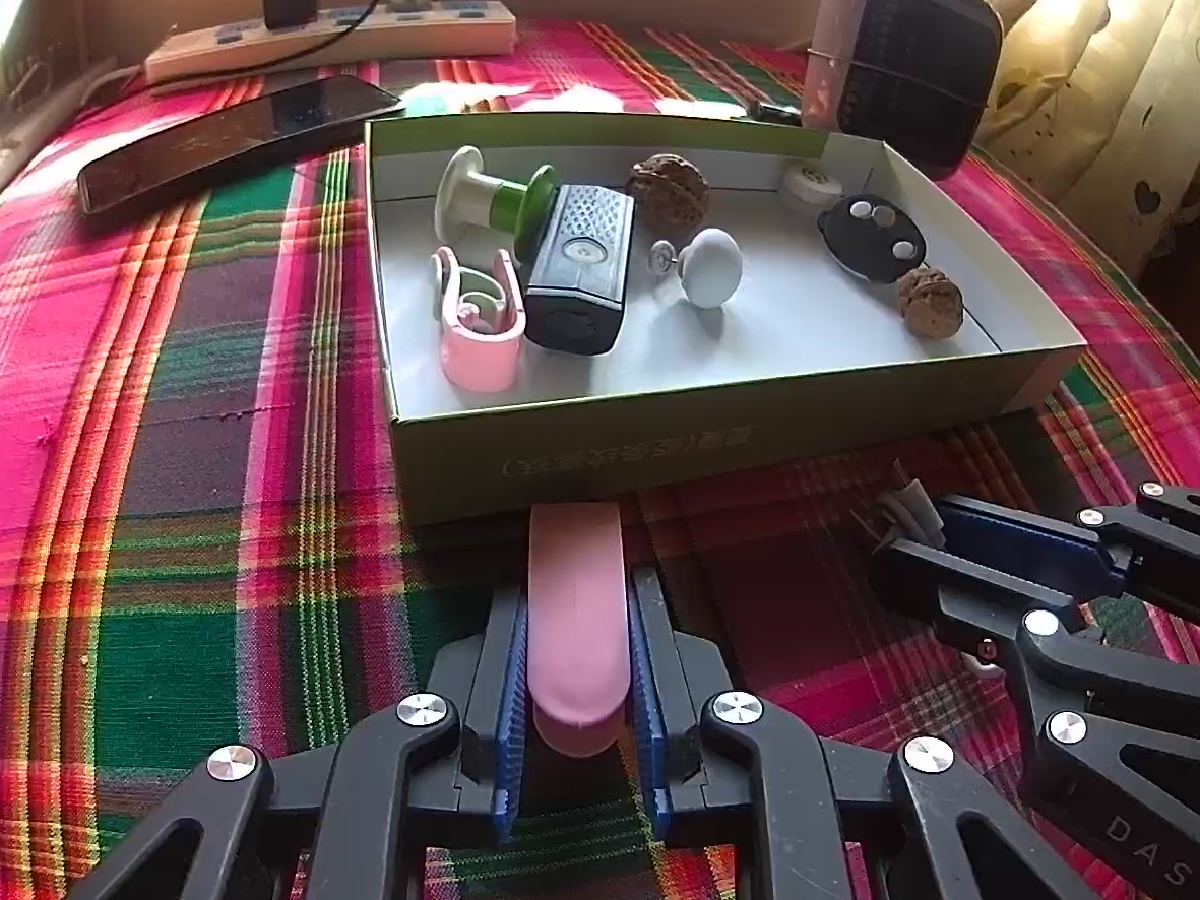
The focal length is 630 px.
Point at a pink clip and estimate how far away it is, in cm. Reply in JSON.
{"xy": [576, 552], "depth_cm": 11.4}
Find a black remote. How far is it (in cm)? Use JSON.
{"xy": [576, 276], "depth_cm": 16.7}
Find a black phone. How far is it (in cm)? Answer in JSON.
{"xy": [317, 116], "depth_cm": 25.1}
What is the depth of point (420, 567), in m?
0.133
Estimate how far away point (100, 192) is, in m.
0.200
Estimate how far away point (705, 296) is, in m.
0.193
